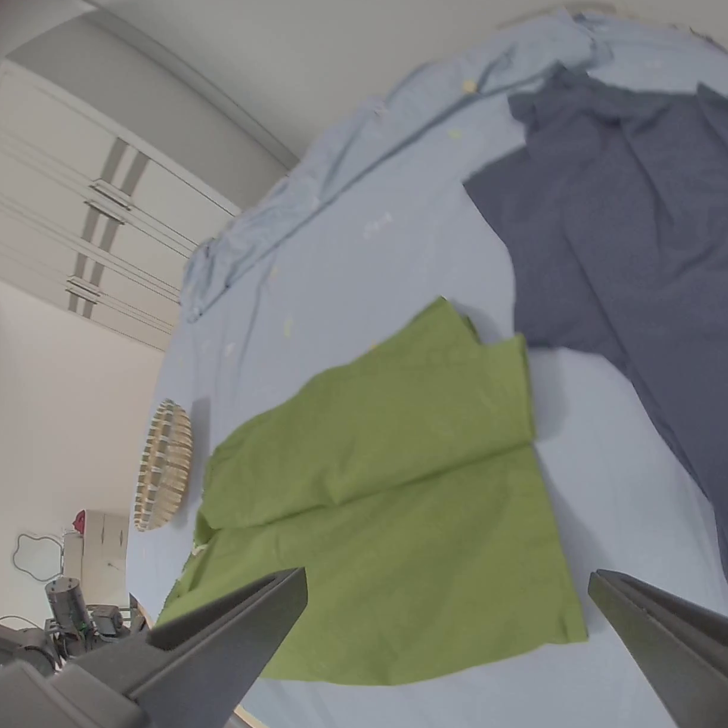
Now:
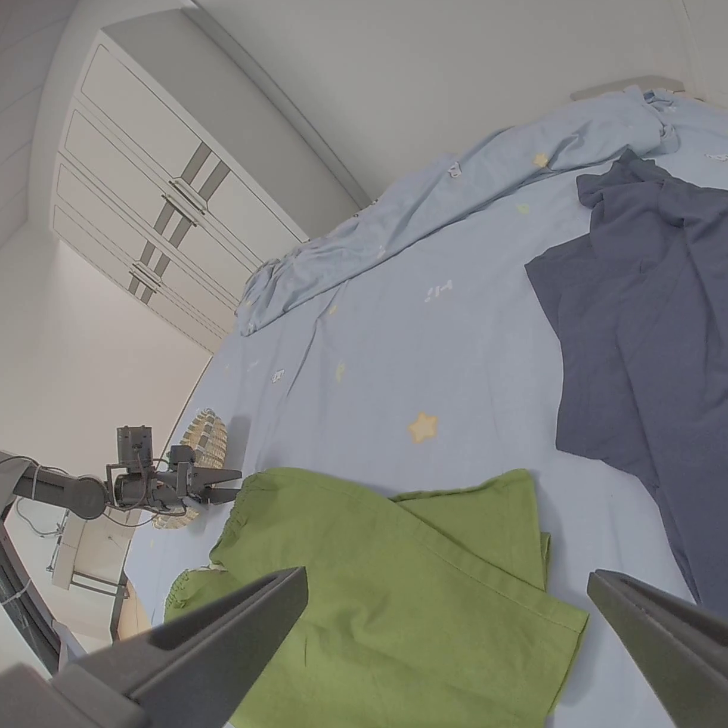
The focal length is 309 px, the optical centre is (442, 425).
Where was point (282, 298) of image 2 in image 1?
[222, 274]
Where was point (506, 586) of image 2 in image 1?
[487, 492]
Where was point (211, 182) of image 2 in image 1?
[132, 175]
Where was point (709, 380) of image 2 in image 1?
[664, 256]
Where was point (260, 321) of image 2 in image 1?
[204, 302]
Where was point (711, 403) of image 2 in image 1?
[670, 277]
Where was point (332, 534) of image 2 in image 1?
[302, 481]
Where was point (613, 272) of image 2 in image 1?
[552, 172]
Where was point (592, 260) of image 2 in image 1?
[530, 166]
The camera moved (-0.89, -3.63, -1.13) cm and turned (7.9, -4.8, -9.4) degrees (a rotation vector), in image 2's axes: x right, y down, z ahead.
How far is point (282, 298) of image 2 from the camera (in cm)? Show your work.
Match in image 1: (222, 274)
Lens distortion: too large to triangulate
Depth by eye ≈ 83.6 cm
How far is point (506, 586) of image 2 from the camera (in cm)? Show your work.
Match in image 1: (487, 492)
Lens distortion: too large to triangulate
Depth by eye ≈ 19.8 cm
